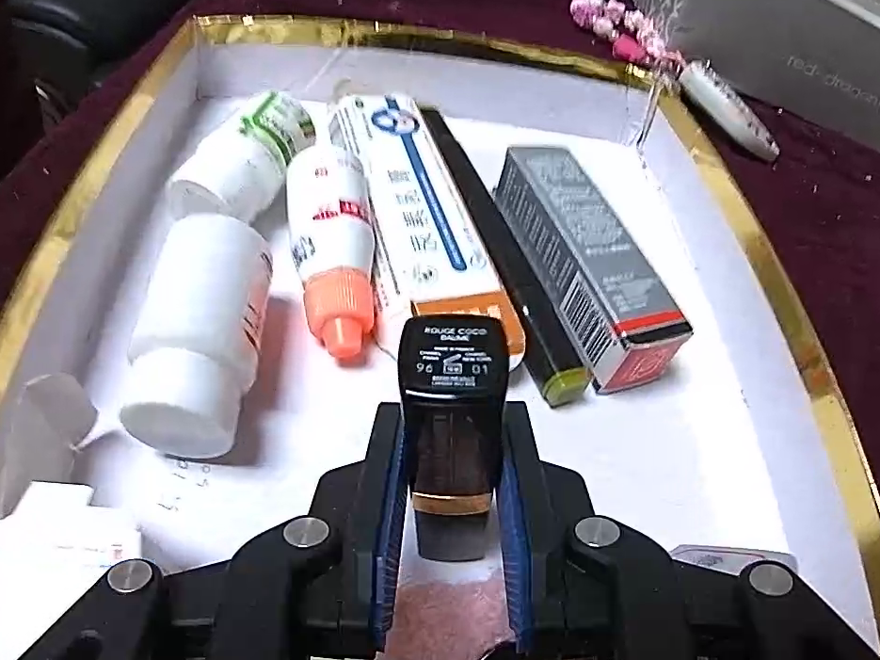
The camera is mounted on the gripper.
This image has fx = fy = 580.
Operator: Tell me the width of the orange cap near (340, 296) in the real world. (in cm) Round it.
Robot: 2 cm.
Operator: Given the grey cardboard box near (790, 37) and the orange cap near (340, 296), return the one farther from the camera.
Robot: The grey cardboard box.
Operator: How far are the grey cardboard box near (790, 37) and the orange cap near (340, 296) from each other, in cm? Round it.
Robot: 36 cm.
